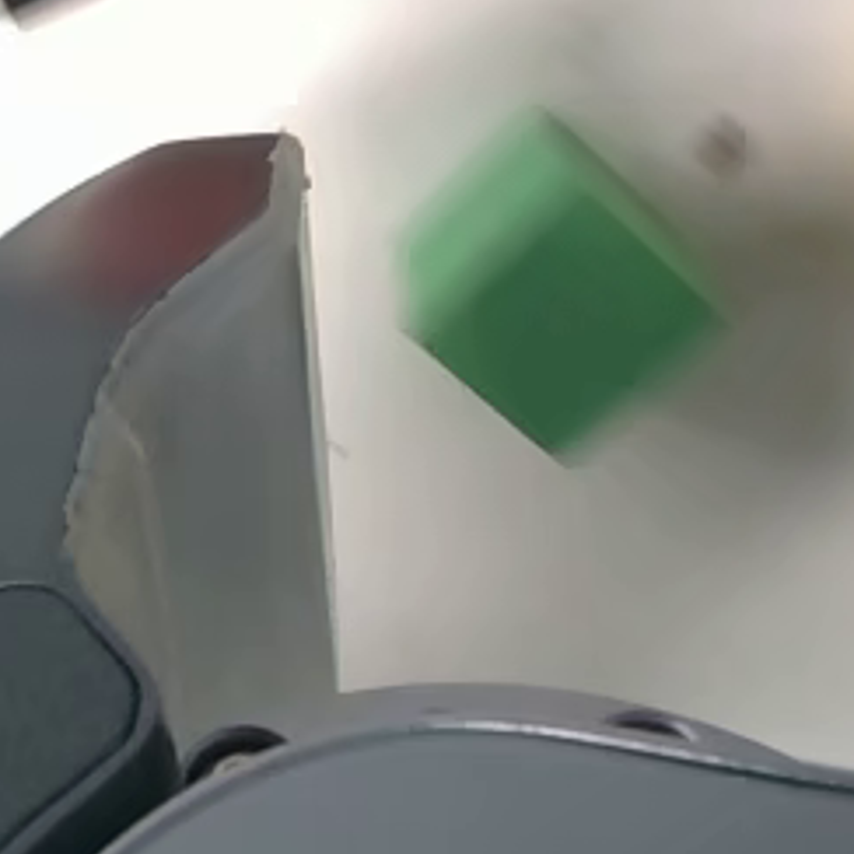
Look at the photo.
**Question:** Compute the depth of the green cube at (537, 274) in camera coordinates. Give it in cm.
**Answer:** 23.2 centimetres

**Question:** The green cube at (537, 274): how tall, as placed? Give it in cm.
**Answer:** 4.1 centimetres

